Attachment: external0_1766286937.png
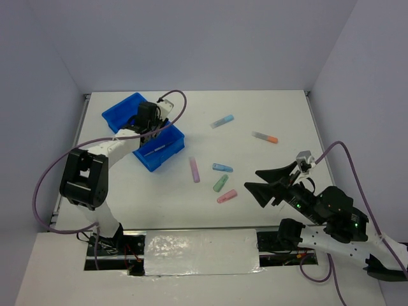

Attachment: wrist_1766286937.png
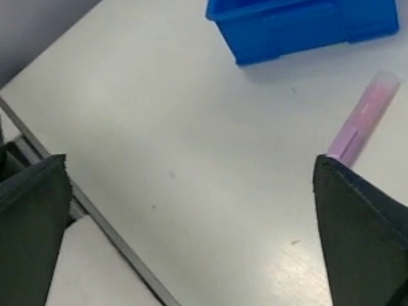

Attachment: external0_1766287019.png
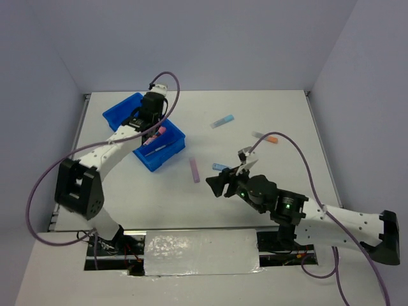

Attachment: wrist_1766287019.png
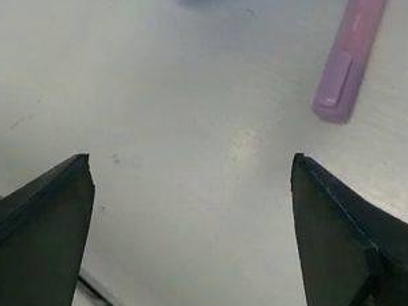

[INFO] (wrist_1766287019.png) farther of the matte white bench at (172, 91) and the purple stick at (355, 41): matte white bench
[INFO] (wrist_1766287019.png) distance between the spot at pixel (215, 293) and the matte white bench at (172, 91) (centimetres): 15.9
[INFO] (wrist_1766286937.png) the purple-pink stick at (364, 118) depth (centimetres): 49.5
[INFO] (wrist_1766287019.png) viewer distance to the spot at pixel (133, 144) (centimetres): 42.5
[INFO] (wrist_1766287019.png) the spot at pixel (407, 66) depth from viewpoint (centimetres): 33.9
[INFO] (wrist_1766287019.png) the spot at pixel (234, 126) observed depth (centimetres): 38.6
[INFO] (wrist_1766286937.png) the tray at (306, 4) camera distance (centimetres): 53.0
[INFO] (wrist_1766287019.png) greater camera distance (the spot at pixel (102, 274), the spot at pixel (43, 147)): spot at pixel (43, 147)
